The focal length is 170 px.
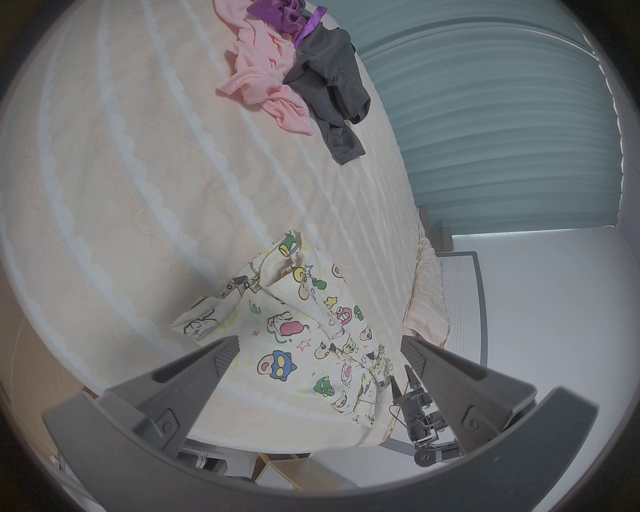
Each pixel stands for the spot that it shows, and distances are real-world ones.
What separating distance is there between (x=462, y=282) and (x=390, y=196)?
1006 mm

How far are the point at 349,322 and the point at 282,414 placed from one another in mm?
195

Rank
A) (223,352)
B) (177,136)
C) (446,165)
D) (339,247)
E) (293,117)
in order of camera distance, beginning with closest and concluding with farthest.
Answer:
1. (223,352)
2. (177,136)
3. (293,117)
4. (339,247)
5. (446,165)

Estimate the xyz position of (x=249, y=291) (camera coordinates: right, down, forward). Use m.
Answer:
(-0.073, 0.037, 0.172)

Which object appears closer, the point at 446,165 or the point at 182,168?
the point at 182,168

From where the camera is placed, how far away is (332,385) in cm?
26.8

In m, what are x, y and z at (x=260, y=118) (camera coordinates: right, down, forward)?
(-0.083, -0.196, 0.199)

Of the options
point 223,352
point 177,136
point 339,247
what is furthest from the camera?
point 339,247

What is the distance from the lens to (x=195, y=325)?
0.12 meters

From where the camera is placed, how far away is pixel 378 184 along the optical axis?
529 millimetres

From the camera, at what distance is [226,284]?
165 mm

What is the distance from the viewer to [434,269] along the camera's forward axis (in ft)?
3.42

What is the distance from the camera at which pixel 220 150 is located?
159mm

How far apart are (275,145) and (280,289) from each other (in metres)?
0.20

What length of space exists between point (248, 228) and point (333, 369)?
0.28 m

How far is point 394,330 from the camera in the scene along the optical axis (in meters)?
0.59

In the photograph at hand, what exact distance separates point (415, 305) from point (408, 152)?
3.950 feet

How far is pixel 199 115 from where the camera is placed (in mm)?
135

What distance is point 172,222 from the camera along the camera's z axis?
0.411 ft

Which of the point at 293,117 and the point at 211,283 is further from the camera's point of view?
the point at 293,117

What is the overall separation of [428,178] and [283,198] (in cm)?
155.5

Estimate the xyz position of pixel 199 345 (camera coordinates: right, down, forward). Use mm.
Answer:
(-118, 88, 137)

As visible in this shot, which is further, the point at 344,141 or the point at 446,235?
the point at 446,235
